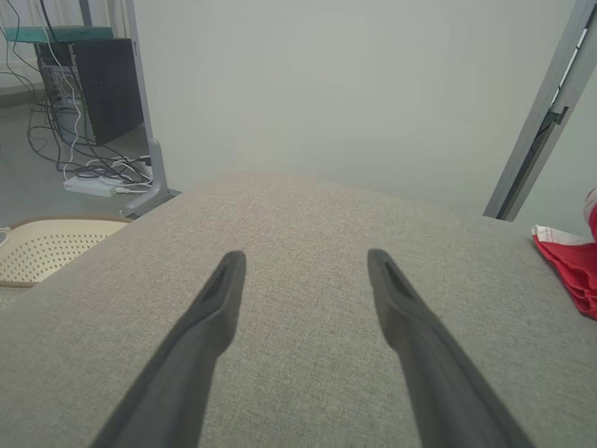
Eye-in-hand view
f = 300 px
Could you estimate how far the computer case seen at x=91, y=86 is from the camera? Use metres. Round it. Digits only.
1.54
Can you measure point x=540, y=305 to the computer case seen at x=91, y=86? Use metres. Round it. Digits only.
1.93
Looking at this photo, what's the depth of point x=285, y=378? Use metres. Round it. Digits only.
0.19
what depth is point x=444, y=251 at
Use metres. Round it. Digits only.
0.32
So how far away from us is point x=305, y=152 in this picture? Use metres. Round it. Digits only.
0.81
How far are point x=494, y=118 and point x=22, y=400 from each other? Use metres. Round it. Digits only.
0.78
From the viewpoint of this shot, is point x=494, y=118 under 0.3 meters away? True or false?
False.
